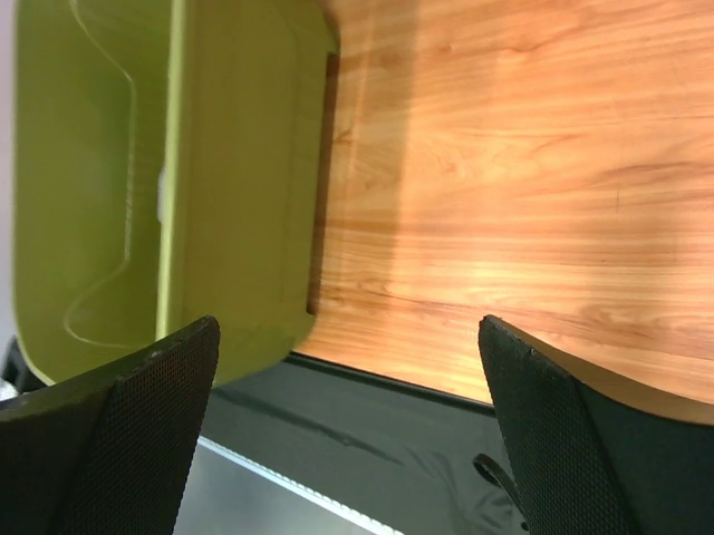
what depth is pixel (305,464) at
approx. 41.3 centimetres

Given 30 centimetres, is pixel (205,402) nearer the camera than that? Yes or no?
yes

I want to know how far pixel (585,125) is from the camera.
approx. 26.6 centimetres

